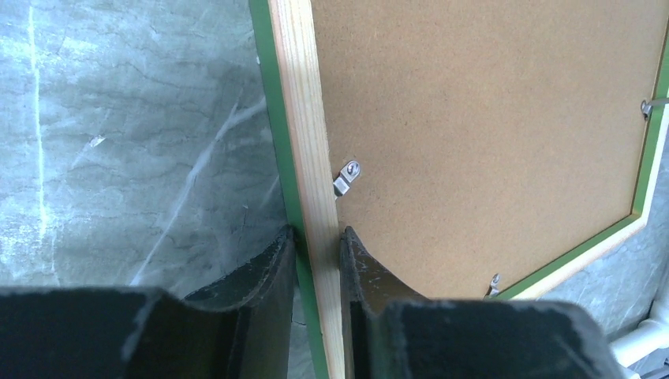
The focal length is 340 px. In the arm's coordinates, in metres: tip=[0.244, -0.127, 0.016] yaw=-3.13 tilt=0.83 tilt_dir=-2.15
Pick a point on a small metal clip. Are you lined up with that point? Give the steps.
Small metal clip: at (349, 173)
Going straight down, the gripper lands at: (319, 231)
Offset right in the picture ≈ 0.014 m
Offset up in the picture ≈ 0.024 m
Picture right, in the arm's axes = (cos(yaw), sin(yaw)) = (cos(-3.13), sin(-3.13)) = (-1.000, -0.012)
Picture up, in the arm's axes = (-sin(yaw), cos(yaw)) = (0.012, -1.000)
Move = offset right · picture right + offset up · picture up = 0.014 · (-1.000, -0.012) + 0.024 · (0.012, -1.000) = (-0.014, -0.024) m
Target = tip + move = (0.244, -0.127) + (-0.014, -0.024) = (0.230, -0.151) m
Length of the move = √((-0.014)² + (-0.024)²) = 0.028 m
Lined up (within 0.02 m)? 0.028 ≥ 0.02, so no
